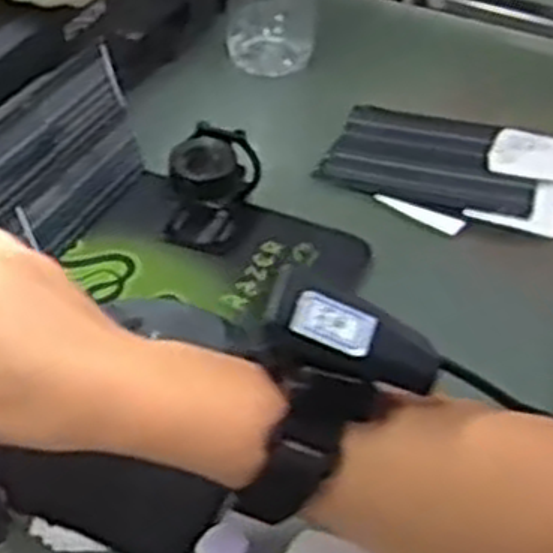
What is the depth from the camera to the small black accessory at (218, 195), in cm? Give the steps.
Edge pixels: (205, 121), (205, 252)
Physical size across the view ≈ 7.8 cm
Size in pixels = 252 − 121 = 131 px
Focal length ≈ 1090 px
Distance from the camera = focal length × physical size / size in pixels = 1090 × 7.8 / 131 = 64.9 cm
